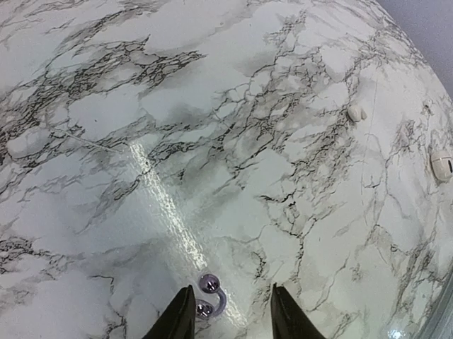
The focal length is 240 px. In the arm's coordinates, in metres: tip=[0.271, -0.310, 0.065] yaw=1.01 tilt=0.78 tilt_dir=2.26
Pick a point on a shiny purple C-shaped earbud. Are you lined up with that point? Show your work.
Shiny purple C-shaped earbud: pixel (209, 282)
Where the gripper would land if lowered straight down: (207, 281)
Offset right in the picture ≈ 0.001 m
Offset up in the picture ≈ -0.002 m
Picture right, in the arm's axes = (cos(yaw), sin(yaw)) = (cos(1.01), sin(1.01)) = (0.532, 0.847)
Picture up, in the arm's axes = (-sin(yaw), cos(yaw)) = (-0.847, 0.532)
Move = offset right × picture right + offset up × picture up = 0.001 × (0.532, 0.847) + (-0.002) × (-0.847, 0.532) = (0.002, 0.000) m
Target = tip + move = (0.271, -0.310) + (0.002, 0.000) = (0.273, -0.310) m
Distance to move = √(0.002² + 0.000²) = 0.002 m
Lined up (within 0.02 m)? 0.002 < 0.02, so yes
